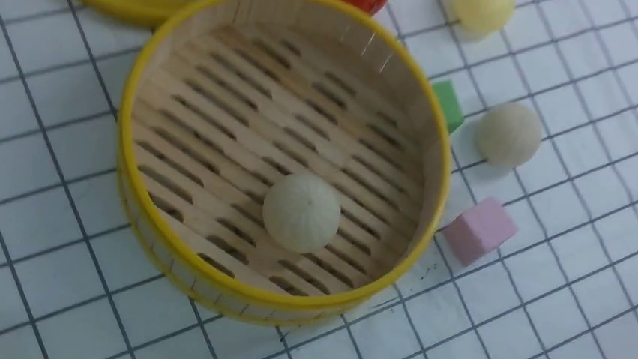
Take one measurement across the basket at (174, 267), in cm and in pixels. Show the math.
True size ≈ 22.6 cm
Edge pixels: (118, 156), (451, 156)
Apparent size = 451 - 118 = 333 px
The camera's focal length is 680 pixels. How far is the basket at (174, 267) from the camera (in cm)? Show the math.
Distance from the camera = focal length × true size / apparent size = 680 × 22.6 / 333 = 46.2 cm
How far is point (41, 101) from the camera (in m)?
0.475
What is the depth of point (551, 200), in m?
0.581
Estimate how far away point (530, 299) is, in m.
0.545
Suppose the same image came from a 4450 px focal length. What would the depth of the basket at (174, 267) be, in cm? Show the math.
Distance from the camera = focal length × true size / apparent size = 4450 × 22.6 / 333 = 302.0 cm
